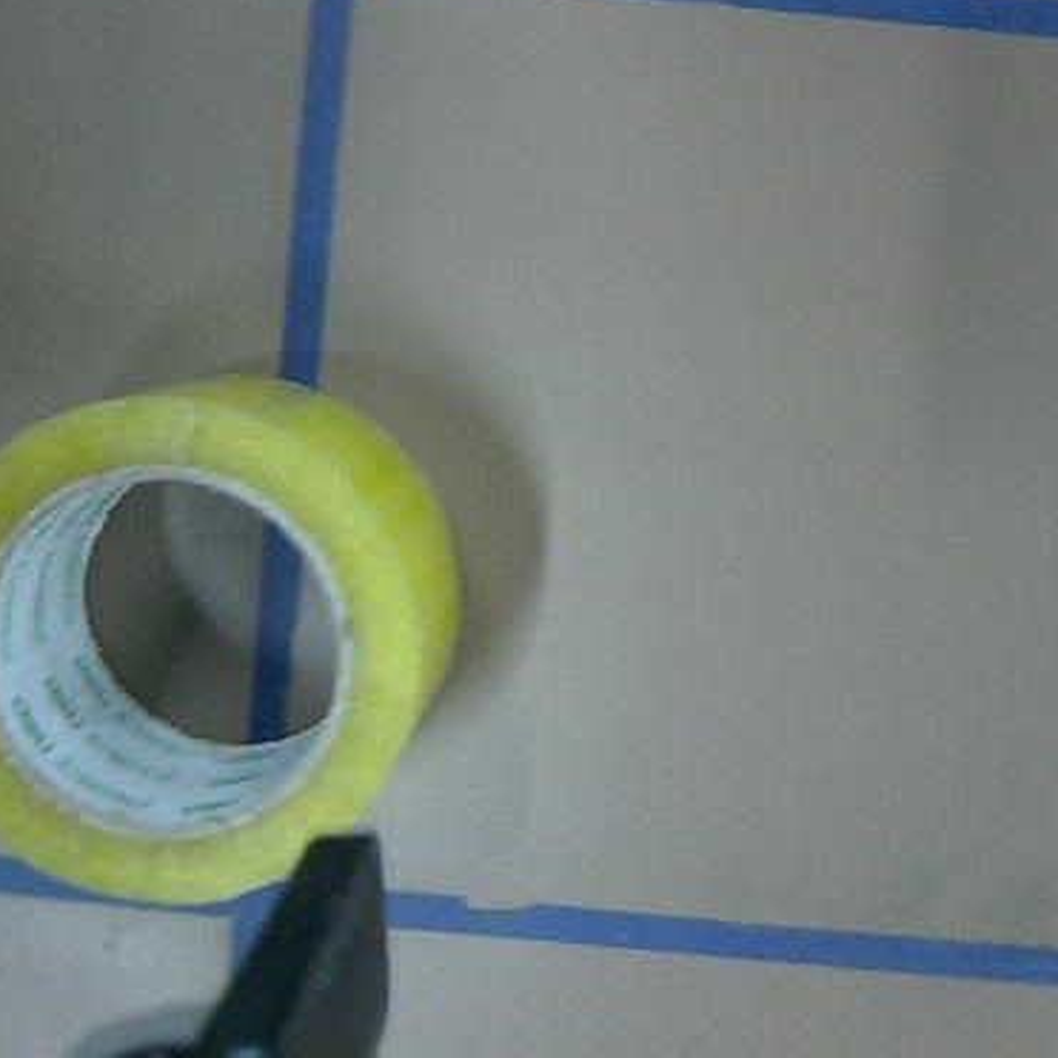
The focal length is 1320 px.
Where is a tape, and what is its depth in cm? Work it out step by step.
Location: (118, 802)
Edge pixels: (134, 398), (239, 895)
Apparent size = sqrt((239 - 134)**2 + (895 - 398)**2) = 508 px
True size ~ 11.2 cm
Distance from the camera = focal length * true size / apparent size = 1320 * 11.2 / 508 = 29.1 cm
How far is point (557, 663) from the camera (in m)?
0.332
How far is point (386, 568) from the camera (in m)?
0.284
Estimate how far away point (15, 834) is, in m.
0.289
